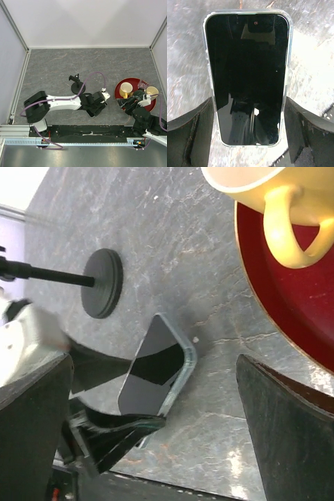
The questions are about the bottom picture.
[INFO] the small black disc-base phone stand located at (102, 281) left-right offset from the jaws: 3.1 in to the left
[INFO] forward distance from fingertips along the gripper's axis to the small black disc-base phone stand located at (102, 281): 9.9 in
